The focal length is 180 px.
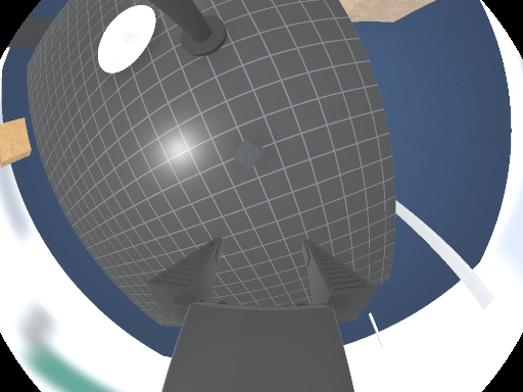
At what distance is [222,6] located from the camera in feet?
0.724

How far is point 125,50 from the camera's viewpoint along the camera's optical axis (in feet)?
0.785

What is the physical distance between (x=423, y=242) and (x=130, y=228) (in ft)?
8.272

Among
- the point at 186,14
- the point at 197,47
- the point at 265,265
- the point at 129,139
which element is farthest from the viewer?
the point at 265,265

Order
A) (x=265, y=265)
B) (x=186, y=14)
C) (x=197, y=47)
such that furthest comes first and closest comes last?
1. (x=265, y=265)
2. (x=197, y=47)
3. (x=186, y=14)

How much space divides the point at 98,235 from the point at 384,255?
95.7 cm

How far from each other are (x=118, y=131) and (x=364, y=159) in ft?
1.852

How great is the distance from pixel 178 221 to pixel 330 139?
15.40 inches

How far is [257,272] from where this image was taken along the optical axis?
0.480m

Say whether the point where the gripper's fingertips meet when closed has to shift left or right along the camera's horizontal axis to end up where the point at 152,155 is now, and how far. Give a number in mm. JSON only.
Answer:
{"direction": "left", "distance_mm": 241}

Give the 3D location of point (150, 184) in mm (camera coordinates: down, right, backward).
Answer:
(-25, -261, -378)

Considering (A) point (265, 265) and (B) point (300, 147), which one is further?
(A) point (265, 265)

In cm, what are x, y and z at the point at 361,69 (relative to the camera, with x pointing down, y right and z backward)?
(-26.0, 20.5, -27.2)

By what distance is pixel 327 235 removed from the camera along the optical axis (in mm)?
429

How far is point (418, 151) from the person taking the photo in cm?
109.5

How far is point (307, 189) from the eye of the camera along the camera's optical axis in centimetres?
38.0

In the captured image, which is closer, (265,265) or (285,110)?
(285,110)

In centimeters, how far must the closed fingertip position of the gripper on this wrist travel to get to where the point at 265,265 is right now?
36.1

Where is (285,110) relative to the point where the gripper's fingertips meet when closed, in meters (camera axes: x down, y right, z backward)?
(-0.197, 0.044, -0.178)

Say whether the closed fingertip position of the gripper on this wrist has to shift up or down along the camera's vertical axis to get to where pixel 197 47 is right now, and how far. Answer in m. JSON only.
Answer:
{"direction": "up", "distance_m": 0.311}

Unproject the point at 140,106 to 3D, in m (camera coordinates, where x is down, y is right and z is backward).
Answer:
(-0.193, -0.262, -0.304)

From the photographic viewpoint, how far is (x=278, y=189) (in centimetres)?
38.1

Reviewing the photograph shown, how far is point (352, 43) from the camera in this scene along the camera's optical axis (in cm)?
24.9

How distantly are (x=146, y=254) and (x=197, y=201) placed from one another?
280 mm

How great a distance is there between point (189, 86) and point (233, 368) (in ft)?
1.286

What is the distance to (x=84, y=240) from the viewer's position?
469 millimetres

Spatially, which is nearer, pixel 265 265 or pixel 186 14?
pixel 186 14
